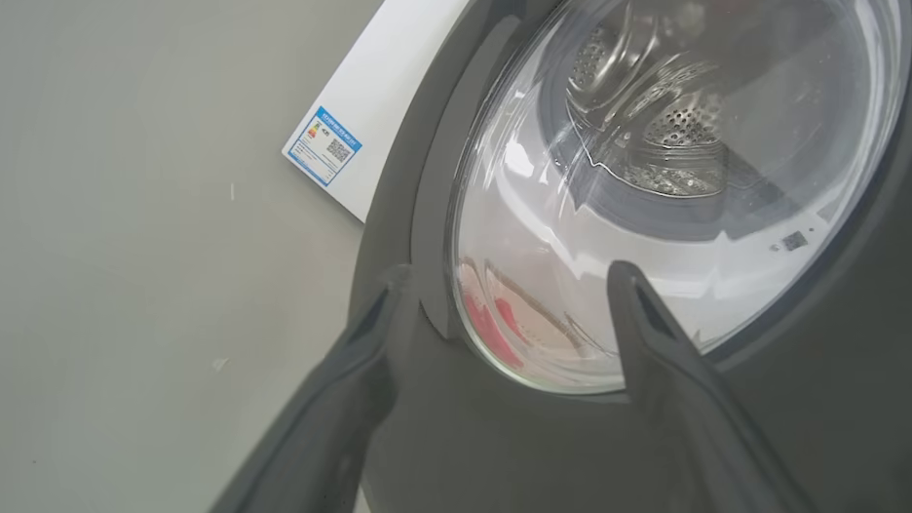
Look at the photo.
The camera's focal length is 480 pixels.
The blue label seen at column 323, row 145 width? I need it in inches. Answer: 3.0 in.
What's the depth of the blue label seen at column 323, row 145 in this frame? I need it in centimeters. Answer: 66.4 cm.
